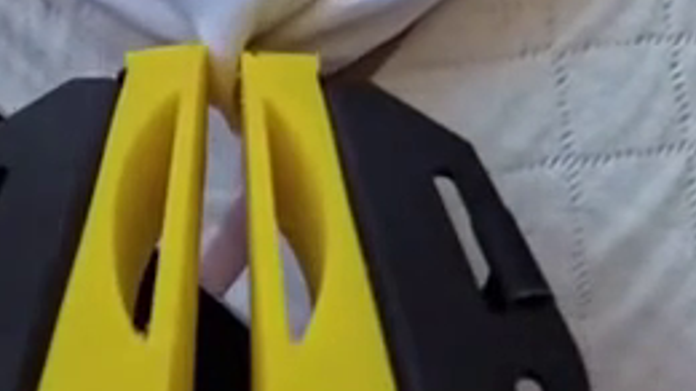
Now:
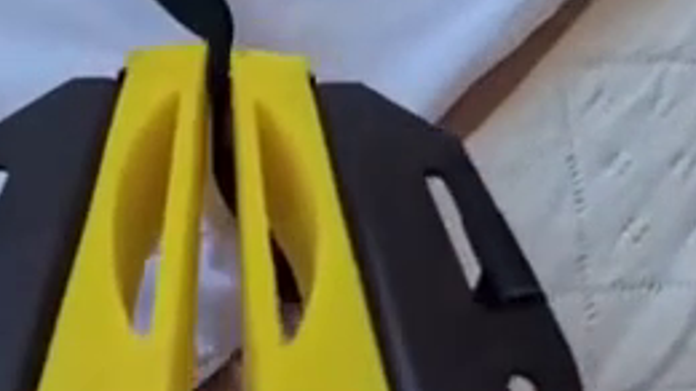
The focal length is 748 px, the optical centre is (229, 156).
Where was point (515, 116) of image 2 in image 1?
out of view
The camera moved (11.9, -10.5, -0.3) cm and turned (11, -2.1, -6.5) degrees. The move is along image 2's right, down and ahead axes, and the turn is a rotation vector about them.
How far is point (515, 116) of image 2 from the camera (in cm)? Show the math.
Match in image 1: out of view, so can't triangulate
Depth ≈ 18.5 cm
